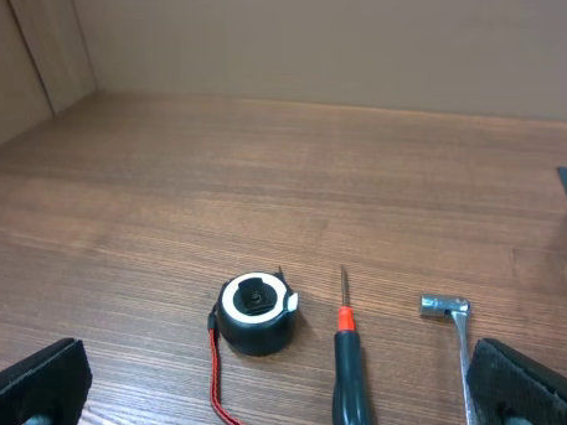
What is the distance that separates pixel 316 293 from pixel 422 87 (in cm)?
38.3

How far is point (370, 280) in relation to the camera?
326 mm

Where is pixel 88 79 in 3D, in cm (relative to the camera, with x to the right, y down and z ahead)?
(-34.3, -23.4, 70.6)

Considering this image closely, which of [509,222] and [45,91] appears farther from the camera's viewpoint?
[45,91]

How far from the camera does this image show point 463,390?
0.814 ft

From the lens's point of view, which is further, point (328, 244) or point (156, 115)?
point (156, 115)

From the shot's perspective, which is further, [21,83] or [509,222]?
[21,83]

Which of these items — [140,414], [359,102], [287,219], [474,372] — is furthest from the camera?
[359,102]

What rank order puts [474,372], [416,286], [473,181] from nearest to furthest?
1. [474,372]
2. [416,286]
3. [473,181]

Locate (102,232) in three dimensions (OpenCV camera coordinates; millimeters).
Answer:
(-177, 19, 392)

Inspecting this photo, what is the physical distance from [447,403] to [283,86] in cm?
50.0

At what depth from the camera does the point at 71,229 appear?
396mm

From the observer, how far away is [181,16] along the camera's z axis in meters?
0.600

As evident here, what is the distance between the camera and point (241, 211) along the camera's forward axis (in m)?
0.408

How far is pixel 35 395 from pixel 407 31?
0.568 metres

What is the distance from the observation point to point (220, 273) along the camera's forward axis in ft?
1.114

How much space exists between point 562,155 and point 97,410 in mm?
531

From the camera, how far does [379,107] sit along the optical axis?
1.960 feet

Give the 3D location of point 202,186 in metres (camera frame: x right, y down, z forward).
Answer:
(-0.090, -0.029, 0.450)

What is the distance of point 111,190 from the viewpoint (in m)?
0.451

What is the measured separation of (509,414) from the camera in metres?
0.081

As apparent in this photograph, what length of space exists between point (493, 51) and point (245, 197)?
373mm

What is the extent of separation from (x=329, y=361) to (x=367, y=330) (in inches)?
1.52
